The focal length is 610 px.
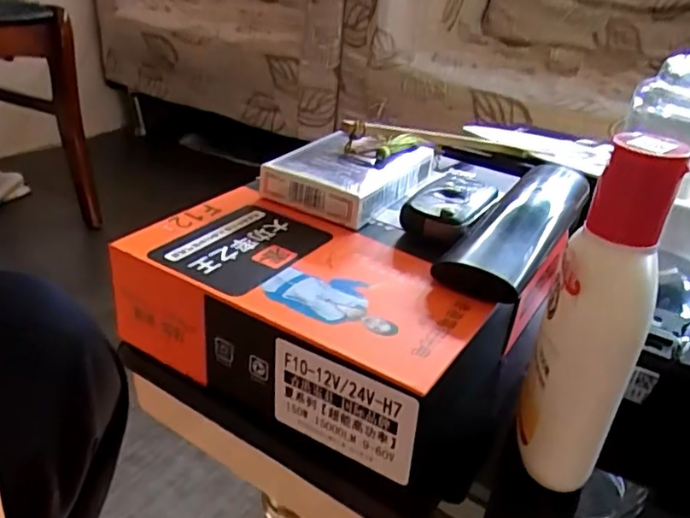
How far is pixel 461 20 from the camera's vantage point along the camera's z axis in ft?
4.453

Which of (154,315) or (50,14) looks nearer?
(154,315)

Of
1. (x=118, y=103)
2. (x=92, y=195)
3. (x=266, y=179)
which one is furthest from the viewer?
(x=118, y=103)

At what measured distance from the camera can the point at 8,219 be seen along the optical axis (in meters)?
1.443

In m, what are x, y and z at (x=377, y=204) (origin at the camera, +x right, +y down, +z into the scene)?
(0.017, -0.028, 0.311)

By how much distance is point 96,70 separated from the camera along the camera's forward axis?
1818 mm

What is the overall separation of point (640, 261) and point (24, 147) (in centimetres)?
160.2

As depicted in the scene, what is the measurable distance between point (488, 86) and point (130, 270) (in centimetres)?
107.7

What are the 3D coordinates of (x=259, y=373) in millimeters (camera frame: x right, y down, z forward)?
(-34, 45, 240)

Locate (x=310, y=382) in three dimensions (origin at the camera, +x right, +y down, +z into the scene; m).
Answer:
(-0.013, 0.046, 0.227)

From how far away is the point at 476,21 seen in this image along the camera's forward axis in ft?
4.812

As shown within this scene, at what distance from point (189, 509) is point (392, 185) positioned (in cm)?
53.2

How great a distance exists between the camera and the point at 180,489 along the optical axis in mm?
717

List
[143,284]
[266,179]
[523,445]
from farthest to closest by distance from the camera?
[266,179], [143,284], [523,445]

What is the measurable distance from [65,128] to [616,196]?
1.360m

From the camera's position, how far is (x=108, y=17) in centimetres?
165.6

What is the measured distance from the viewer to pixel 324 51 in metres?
1.192

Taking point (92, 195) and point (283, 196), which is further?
point (92, 195)

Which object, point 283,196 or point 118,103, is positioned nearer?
point 283,196

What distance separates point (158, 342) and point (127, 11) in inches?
73.28

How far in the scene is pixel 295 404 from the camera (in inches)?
9.30

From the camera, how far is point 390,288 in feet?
0.835

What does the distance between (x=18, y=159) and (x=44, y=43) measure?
0.482 meters
